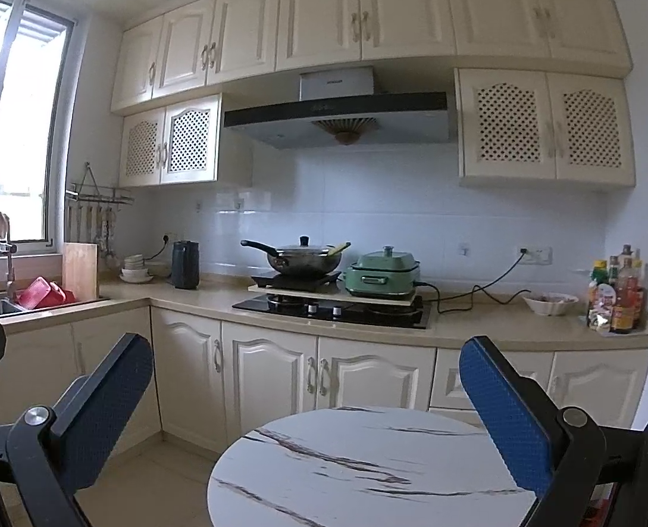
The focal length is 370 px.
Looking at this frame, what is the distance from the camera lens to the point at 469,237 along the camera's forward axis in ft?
5.222

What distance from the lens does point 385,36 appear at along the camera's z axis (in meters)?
1.236

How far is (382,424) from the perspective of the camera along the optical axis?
738 mm

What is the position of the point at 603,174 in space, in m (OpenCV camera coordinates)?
(1.087, -0.308, 1.093)

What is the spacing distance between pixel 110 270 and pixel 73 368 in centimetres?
91.1

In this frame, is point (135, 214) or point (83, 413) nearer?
point (83, 413)

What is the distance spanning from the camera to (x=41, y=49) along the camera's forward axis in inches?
55.54

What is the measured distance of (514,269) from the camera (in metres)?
1.525

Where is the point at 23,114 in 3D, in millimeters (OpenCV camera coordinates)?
(-1648, -777, 1394)

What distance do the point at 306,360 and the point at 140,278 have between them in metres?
1.111

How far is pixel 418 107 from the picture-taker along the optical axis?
115.2cm

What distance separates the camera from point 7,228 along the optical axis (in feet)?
3.945

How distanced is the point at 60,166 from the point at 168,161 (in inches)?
25.32

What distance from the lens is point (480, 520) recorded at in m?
0.414

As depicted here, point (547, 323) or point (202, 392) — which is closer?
point (547, 323)

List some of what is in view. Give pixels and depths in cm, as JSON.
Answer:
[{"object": "round marble-pattern table", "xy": [368, 504], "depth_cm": 48.0}, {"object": "lidded wok", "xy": [302, 256], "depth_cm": 143.1}, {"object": "dark kettle", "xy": [184, 264], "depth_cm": 174.1}, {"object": "white bowl", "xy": [550, 303], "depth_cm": 128.2}, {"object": "black gas hob", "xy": [332, 311], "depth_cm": 141.0}, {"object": "wooden chopping board", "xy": [80, 270], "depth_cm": 140.7}]

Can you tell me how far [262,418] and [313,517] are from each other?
0.987m

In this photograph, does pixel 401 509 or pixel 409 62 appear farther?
pixel 409 62
